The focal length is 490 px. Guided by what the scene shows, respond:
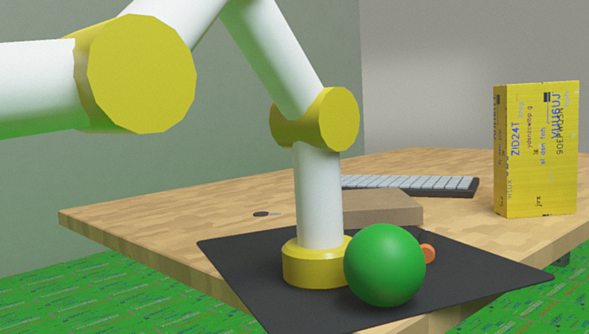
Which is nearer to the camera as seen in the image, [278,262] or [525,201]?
[278,262]

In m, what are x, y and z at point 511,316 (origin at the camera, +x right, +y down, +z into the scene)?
(1.047, 0.719, 2.363)

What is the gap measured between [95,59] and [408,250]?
26.2 centimetres

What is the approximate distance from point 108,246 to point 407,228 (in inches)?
17.05

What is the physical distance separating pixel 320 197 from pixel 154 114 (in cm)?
22.7

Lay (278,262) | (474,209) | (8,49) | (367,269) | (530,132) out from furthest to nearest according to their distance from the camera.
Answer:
(474,209) → (530,132) → (278,262) → (367,269) → (8,49)

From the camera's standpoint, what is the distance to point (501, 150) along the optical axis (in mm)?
652

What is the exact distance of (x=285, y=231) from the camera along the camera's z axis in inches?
25.56

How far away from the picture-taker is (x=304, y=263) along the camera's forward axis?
1.428 ft

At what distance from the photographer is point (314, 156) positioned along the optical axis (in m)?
0.435

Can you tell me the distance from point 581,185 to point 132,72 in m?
0.839

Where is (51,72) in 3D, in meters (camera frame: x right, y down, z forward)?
(-0.109, -0.042, 0.221)

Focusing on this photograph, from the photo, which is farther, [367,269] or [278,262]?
[278,262]

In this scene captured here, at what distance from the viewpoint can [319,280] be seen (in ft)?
1.423

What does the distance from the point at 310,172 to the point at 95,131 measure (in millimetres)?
214

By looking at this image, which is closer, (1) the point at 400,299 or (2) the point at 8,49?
(2) the point at 8,49

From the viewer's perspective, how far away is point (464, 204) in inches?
29.63

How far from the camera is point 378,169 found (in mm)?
1161

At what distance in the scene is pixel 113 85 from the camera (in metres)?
0.223

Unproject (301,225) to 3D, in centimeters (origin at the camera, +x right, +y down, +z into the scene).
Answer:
(0.6, 5.4, 45.3)

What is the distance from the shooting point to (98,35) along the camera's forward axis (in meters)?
0.217

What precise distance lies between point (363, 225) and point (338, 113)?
0.248m

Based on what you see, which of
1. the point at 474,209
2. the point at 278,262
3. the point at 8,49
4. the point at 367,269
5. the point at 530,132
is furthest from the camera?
the point at 474,209
